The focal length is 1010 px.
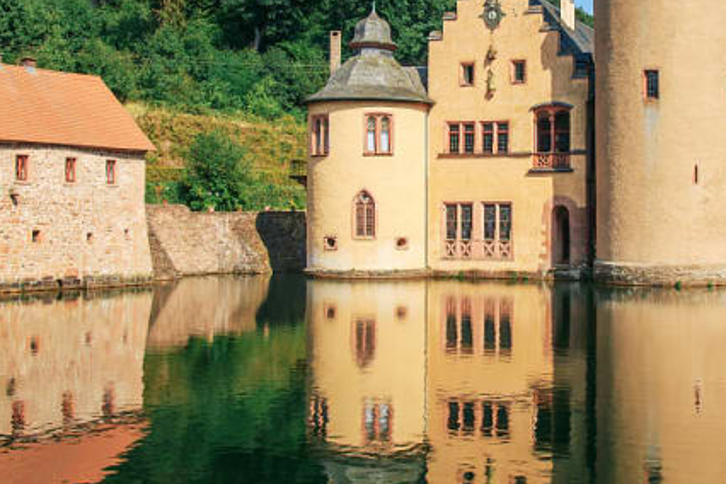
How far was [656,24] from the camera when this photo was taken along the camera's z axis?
32.2 meters

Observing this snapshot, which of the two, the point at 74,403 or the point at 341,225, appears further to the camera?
the point at 341,225

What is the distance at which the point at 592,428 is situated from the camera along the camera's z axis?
1366 cm

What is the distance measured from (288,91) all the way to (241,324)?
31923 millimetres

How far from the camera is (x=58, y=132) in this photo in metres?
34.2

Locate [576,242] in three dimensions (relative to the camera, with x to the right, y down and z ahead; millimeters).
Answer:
(7804, 42, 36337)

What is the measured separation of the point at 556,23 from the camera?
37.7m

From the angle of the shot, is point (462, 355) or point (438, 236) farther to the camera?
point (438, 236)

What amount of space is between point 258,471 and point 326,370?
6.51 m

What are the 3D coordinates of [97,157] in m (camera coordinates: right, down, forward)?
(-9.04, -2.95, 35.49)

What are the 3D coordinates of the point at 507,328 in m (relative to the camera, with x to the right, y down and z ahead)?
(3.46, 2.05, 24.13)

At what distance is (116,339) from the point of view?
908 inches

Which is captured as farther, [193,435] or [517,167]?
[517,167]

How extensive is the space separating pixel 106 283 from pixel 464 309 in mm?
13766

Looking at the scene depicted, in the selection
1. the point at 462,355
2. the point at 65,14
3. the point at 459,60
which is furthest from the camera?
the point at 65,14

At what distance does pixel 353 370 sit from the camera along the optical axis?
1871cm

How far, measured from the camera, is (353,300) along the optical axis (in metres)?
30.8

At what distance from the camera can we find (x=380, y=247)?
3730cm

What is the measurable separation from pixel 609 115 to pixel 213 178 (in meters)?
17.1

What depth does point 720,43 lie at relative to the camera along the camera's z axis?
32.3 meters

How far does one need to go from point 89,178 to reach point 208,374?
725 inches

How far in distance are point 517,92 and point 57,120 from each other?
16258 mm

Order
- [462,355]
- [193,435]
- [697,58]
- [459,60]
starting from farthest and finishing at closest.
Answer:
[459,60], [697,58], [462,355], [193,435]
